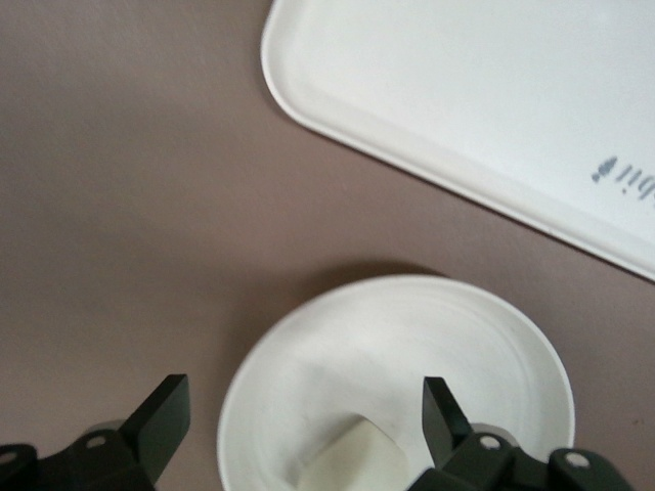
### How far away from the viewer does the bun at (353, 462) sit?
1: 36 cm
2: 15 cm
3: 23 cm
3

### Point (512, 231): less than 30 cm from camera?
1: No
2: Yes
2

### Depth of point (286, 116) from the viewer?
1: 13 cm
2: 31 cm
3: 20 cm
3

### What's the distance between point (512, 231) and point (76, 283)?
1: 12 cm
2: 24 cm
2

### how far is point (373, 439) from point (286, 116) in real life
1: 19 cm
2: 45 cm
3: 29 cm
1

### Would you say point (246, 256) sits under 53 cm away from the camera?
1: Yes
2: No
1

